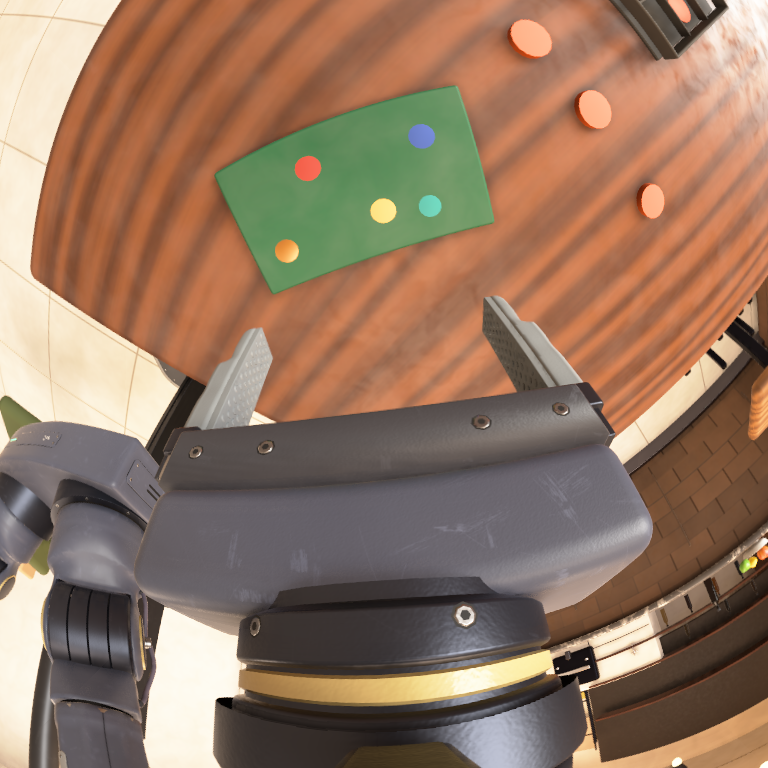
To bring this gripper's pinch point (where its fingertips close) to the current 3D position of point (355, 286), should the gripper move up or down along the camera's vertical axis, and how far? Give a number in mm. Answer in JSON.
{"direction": "up", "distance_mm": 56}

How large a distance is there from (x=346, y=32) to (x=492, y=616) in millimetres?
310

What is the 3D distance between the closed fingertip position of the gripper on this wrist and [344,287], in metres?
0.130

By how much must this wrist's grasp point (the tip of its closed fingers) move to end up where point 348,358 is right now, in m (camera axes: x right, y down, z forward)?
(-0.030, 0.003, 0.159)

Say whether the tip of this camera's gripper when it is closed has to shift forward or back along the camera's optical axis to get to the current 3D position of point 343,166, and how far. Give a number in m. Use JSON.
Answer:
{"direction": "forward", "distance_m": 0.045}

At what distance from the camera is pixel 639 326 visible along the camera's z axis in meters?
0.308

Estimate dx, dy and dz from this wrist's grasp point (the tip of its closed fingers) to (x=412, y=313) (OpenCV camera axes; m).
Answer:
(0.031, -0.036, 0.133)

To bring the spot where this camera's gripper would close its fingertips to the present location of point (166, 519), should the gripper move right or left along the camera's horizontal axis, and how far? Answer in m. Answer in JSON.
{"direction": "left", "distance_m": 0.043}

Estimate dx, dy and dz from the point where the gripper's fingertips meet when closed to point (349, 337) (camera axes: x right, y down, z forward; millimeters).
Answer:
(-27, -15, 145)

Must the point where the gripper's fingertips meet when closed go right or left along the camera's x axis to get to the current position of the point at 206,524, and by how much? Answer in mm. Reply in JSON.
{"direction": "left", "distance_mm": 31}

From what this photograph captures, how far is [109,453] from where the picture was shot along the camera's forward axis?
29.5 centimetres

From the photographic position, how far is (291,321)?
0.292 m

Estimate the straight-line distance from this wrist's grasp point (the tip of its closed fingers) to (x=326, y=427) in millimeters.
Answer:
93

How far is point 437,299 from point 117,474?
399 mm

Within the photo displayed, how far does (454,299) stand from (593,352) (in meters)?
0.190

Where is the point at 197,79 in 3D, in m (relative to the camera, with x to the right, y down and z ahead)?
(-0.146, -0.238, 0.147)

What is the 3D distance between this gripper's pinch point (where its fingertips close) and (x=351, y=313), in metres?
0.136

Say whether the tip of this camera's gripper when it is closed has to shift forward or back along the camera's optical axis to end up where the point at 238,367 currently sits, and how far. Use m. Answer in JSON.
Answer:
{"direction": "back", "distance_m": 0.032}

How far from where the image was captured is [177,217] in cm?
21.9

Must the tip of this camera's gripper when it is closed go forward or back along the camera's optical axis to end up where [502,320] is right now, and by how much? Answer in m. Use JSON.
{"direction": "back", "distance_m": 0.028}
